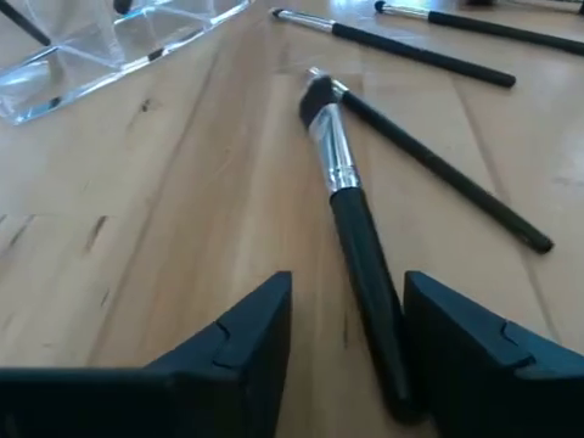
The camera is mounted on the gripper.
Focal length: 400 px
**Question:** In gripper coordinates, how is the silver-ferruled brush at pixel column 341, row 183 offset from the fingertips? Tell me briefly.
**Answer:** That's 0.1 cm left, 2.4 cm up and 2.9 cm forward.

